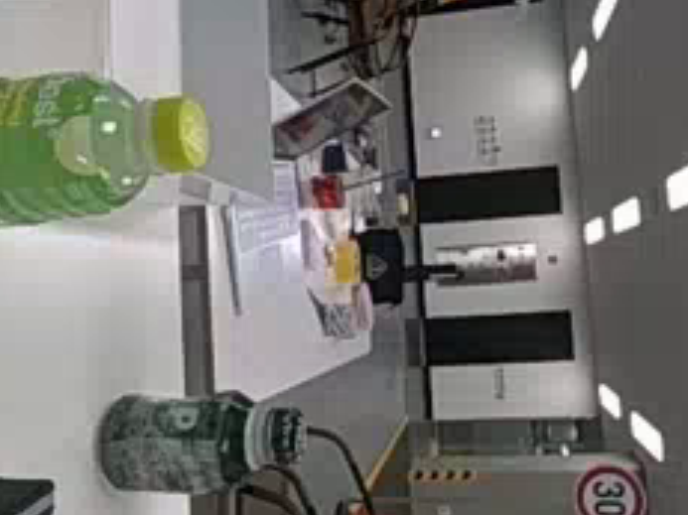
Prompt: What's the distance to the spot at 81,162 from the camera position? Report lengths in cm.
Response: 25 centimetres or so.

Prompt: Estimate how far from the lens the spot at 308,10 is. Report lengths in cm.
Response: 442 centimetres from the camera.

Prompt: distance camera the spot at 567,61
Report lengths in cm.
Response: That's 731 centimetres.

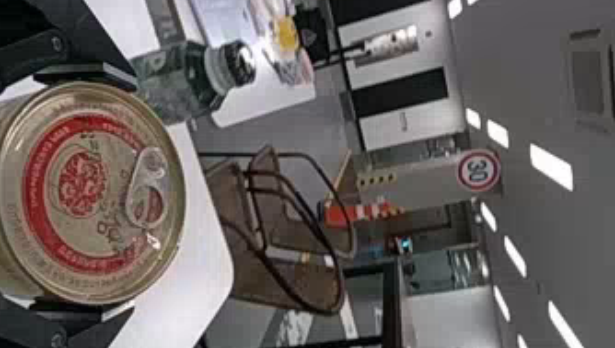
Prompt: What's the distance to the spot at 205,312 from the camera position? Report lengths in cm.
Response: 44 centimetres or so.

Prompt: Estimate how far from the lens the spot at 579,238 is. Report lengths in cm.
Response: 426 centimetres from the camera.

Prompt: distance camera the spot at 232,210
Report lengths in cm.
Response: That's 148 centimetres.

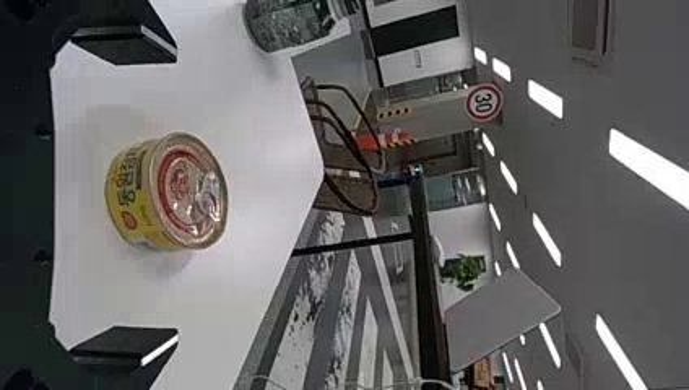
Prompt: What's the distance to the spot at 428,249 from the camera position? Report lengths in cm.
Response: 113 centimetres or so.

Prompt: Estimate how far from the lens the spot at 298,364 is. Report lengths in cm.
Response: 217 centimetres from the camera.

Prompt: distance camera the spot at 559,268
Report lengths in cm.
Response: That's 557 centimetres.

